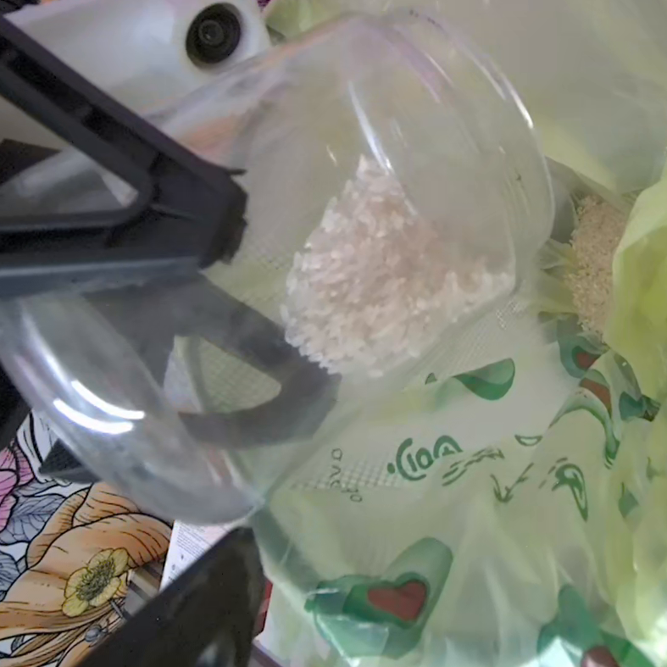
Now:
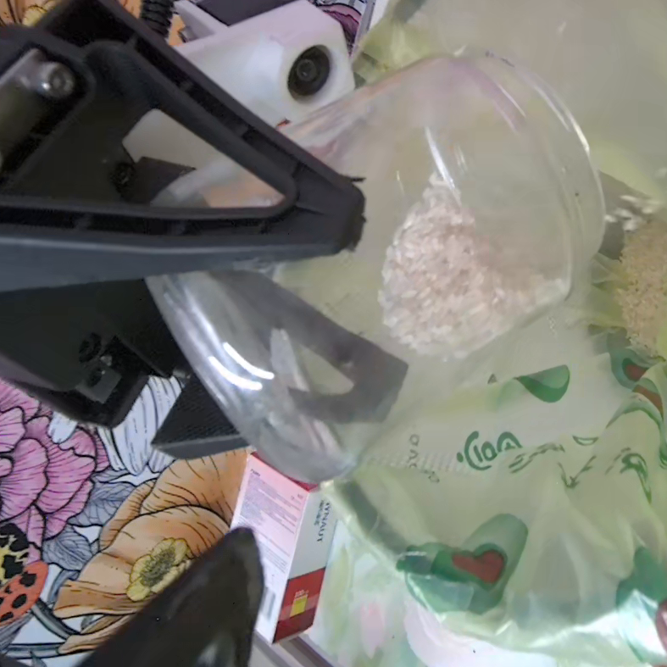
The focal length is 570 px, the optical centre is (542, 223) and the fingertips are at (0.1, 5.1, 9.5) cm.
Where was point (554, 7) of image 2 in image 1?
out of view
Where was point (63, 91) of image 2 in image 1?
out of view
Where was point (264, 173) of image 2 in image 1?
[115, 166]
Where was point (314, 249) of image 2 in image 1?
[177, 264]
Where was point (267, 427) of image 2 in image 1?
[141, 476]
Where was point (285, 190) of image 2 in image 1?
[141, 188]
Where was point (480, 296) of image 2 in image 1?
[398, 308]
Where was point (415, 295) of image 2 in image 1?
[323, 309]
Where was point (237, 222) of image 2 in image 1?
[72, 233]
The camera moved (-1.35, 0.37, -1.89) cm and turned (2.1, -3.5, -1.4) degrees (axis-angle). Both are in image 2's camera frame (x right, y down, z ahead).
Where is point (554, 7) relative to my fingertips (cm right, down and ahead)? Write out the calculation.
Match in image 1: out of view, so can't triangulate
Depth ~ 23.0 cm
Right of the camera ~ 0.5 cm
Down from the camera ~ -8.1 cm
Offset = (right, down, depth) - fingertips = (0.5, -8.1, 23.0) - (0.1, 5.1, 9.5) = (0.4, -13.2, 13.5) cm
Between the fingers? no
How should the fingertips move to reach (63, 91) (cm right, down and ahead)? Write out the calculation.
Match in image 1: out of view, so can't triangulate
Depth ~ 12.3 cm
Right of the camera ~ -10.4 cm
Down from the camera ~ -2.7 cm
Offset = (right, down, depth) - fingertips = (-10.4, -2.7, 12.3) - (0.1, 5.1, 9.5) = (-10.5, -7.8, 2.8) cm
Between the fingers? no
